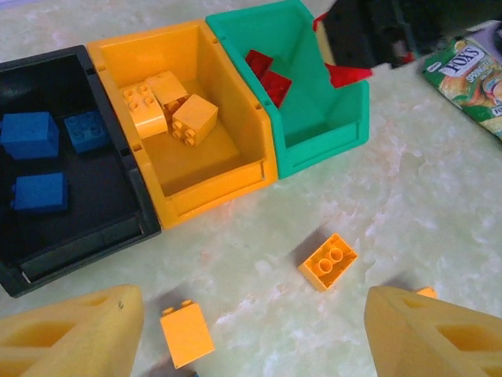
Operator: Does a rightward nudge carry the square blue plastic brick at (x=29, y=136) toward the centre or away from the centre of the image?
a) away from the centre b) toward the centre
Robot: b)
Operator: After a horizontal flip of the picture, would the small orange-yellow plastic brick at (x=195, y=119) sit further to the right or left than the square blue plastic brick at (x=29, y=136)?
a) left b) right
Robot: a)
